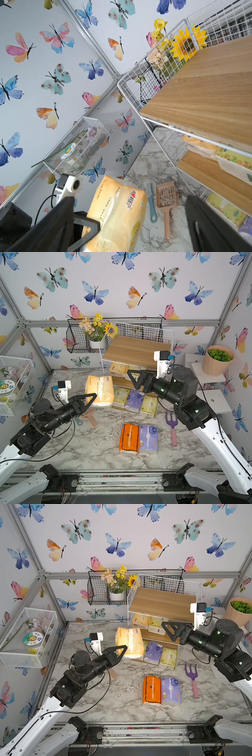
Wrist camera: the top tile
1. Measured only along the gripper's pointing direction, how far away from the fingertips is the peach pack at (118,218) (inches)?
3.5 in from the fingertips.
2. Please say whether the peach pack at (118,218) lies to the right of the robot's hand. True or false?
False.
